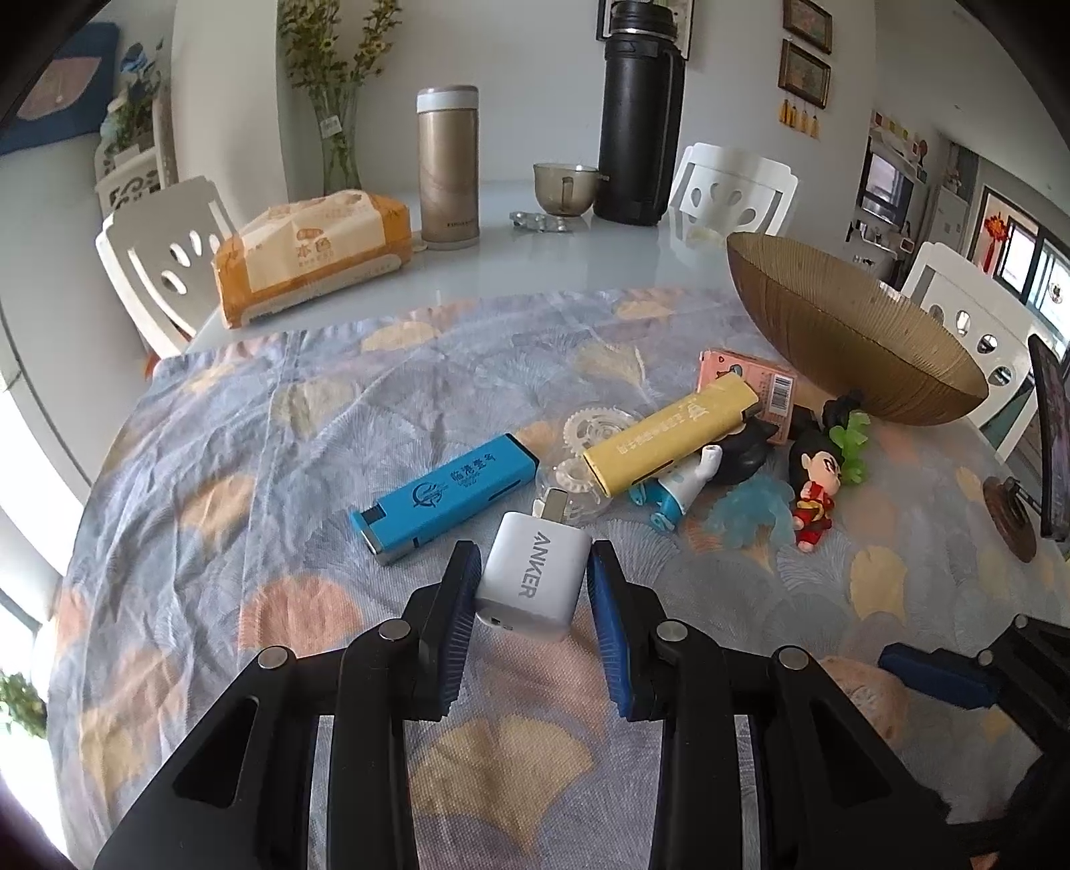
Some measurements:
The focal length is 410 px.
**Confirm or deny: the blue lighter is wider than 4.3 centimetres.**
no

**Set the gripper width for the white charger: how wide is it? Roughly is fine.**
3 centimetres

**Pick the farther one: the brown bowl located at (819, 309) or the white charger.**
the brown bowl

